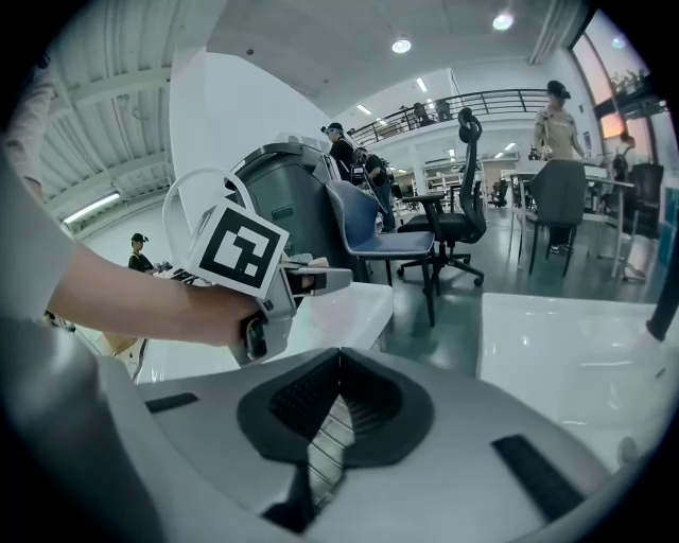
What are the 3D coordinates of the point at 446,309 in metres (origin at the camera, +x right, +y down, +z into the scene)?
(0.615, 0.223, 0.806)

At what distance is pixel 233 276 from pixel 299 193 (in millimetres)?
665

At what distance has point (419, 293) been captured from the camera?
100.7cm

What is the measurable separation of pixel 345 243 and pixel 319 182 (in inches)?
12.89

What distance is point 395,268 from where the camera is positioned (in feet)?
4.619

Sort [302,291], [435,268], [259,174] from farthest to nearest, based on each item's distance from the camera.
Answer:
[435,268] > [259,174] > [302,291]

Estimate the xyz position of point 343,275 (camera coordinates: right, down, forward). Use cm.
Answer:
(0.6, 0.6, 20.6)

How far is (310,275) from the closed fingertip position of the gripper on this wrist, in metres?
0.089

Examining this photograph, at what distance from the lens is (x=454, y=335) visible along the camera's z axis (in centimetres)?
63.8

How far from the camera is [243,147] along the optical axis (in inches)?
52.73

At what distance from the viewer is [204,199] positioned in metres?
0.690

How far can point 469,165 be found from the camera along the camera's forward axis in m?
0.621

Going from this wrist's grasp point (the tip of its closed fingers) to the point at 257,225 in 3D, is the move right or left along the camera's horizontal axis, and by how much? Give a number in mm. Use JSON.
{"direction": "left", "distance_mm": 60}

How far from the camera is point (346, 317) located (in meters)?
0.244

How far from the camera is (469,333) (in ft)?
2.010

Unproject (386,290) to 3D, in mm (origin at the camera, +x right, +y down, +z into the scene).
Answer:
(81, 33, 262)

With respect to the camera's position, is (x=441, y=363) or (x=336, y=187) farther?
(x=336, y=187)

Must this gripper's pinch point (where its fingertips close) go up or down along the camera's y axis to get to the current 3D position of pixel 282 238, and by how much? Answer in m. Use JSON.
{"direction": "up", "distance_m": 0.082}

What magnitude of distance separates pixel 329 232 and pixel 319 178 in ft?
0.909

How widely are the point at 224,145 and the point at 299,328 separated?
196.8 centimetres

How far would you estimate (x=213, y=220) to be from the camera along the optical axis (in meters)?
0.099

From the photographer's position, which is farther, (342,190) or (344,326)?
(342,190)

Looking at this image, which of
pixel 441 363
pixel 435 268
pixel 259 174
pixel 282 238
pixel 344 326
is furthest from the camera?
pixel 435 268

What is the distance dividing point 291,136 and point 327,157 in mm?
1608

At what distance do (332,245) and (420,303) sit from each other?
640 millimetres

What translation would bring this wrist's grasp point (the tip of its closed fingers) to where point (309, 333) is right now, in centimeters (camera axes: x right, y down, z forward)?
(-4.0, 4.8, 13.8)

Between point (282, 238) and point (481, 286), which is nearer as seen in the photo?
point (282, 238)
